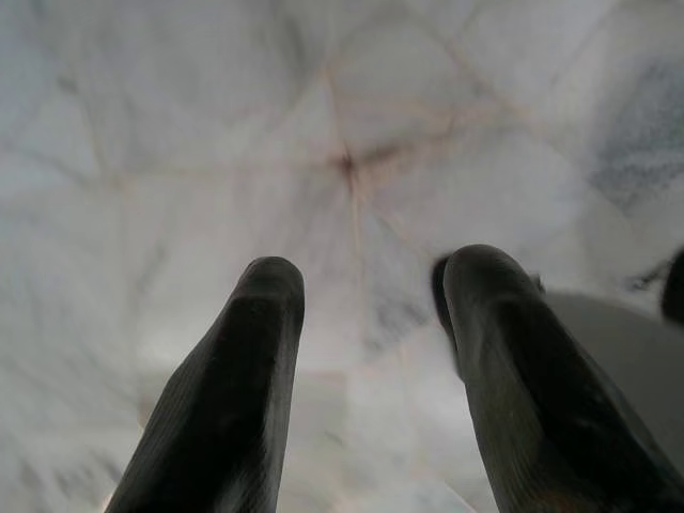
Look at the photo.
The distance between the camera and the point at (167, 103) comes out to 66 centimeters.
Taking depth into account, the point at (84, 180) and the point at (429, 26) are 58 centimeters apart.
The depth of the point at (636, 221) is 60 centimeters.
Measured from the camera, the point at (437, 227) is 62 centimeters away.
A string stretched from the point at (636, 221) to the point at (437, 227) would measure 28 centimeters.
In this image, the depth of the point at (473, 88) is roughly 61 centimeters.
